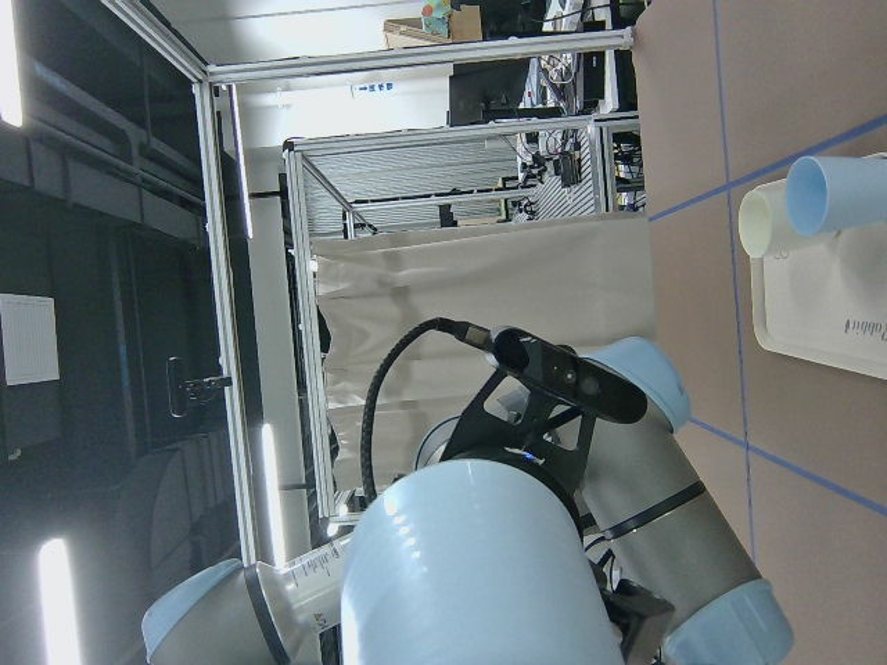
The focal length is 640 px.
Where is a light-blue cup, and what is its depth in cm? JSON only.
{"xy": [833, 193], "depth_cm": 57.9}
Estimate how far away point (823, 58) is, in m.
0.706
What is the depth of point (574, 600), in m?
0.220
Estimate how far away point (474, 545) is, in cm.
22.5
